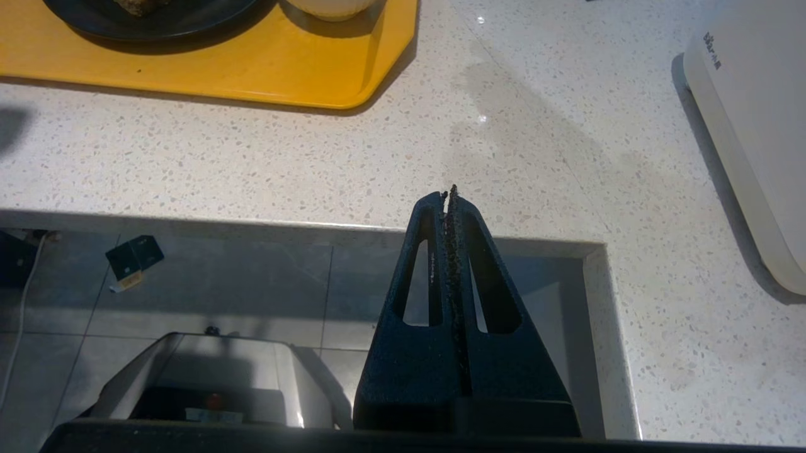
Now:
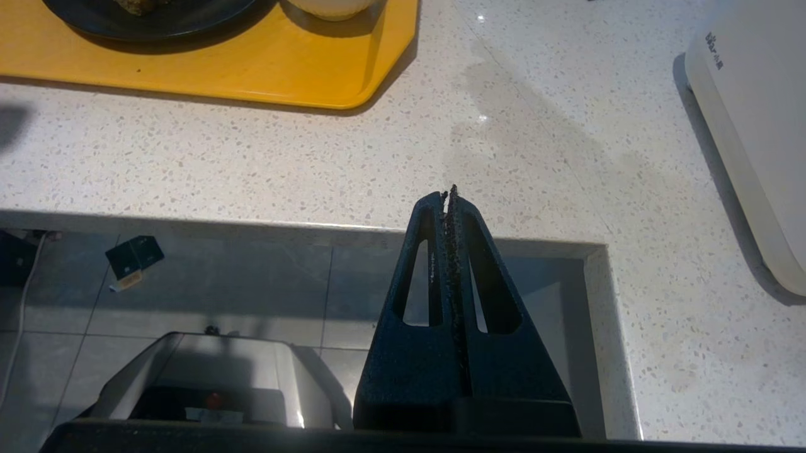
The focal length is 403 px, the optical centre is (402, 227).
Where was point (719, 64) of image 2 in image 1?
[717, 64]
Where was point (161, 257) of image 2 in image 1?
[161, 257]
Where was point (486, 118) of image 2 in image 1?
[485, 118]
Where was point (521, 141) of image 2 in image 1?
[520, 140]
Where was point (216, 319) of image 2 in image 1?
[216, 320]
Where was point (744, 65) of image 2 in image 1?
[742, 64]
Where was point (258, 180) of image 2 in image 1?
[258, 179]
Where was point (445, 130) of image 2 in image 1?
[444, 130]
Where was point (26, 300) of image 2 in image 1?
[26, 301]
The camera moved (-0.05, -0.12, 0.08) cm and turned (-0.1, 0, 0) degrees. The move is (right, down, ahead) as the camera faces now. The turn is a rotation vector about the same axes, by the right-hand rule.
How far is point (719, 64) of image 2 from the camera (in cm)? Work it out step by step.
In image 1: (717, 64)
Lens distortion: small
Without the rotation = (717, 64) rotated by (0.1, 0, 0) degrees = (717, 63)
Parallax in x = 717 - 719 = -2 px, too small to triangulate
Depth by eye ≈ 30.0 cm
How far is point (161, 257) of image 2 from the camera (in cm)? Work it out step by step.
In image 1: (161, 257)
Lens distortion: small
Without the rotation = (161, 257) rotated by (0.1, 0, 0) degrees = (161, 256)
Parallax in y = 256 - 257 = -1 px, too small to triangulate
Depth by eye ≈ 113.4 cm
